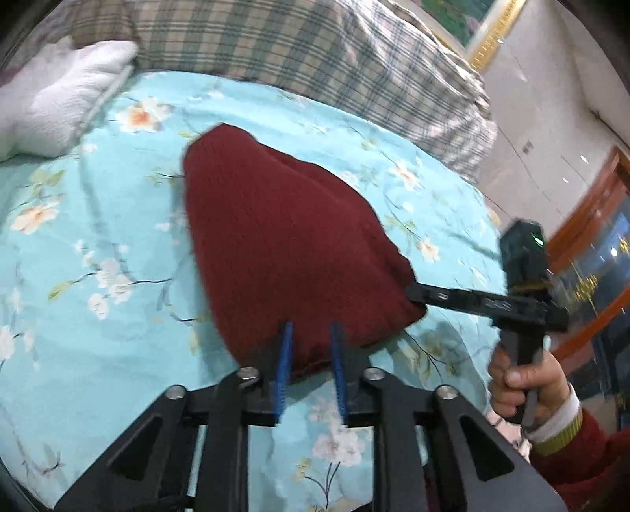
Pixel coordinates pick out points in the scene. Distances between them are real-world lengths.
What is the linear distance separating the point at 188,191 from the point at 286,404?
20.3cm

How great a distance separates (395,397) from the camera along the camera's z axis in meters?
0.065

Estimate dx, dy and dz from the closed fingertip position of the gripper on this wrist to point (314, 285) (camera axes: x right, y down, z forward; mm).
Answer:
(3, -20, 40)

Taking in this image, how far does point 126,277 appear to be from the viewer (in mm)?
160

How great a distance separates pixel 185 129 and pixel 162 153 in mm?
82

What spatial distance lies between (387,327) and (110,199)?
0.307 metres

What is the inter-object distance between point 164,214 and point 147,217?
0.065ft

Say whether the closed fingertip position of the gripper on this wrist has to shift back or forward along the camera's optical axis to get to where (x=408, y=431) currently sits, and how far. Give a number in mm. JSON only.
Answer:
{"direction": "back", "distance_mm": 80}

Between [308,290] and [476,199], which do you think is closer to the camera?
[308,290]

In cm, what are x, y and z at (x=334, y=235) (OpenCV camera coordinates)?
(2.0, -2.3, 19.7)

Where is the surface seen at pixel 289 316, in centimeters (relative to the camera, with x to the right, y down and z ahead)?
(-1.3, 3.5, 15.8)

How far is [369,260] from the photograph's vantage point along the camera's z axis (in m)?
0.218

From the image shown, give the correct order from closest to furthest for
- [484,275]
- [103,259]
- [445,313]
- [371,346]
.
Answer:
1. [103,259]
2. [371,346]
3. [445,313]
4. [484,275]

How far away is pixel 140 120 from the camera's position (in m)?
0.264

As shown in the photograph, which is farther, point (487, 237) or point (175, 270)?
point (487, 237)

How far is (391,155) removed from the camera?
21.80 inches

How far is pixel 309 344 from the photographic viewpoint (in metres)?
0.154

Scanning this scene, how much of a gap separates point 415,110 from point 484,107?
1.511 feet

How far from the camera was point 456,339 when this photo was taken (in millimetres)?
269

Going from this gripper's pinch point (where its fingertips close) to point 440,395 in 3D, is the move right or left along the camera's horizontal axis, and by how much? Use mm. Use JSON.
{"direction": "right", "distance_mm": 43}

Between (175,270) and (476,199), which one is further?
(476,199)

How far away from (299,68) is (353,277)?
53.2 centimetres

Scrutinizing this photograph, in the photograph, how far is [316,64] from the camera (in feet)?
1.410

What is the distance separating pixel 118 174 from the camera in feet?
0.670

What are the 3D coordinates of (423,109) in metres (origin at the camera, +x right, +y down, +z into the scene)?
(0.357, -0.485, 0.586)

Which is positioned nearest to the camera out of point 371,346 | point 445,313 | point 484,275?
point 371,346

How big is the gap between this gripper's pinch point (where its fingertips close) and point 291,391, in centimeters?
7.8
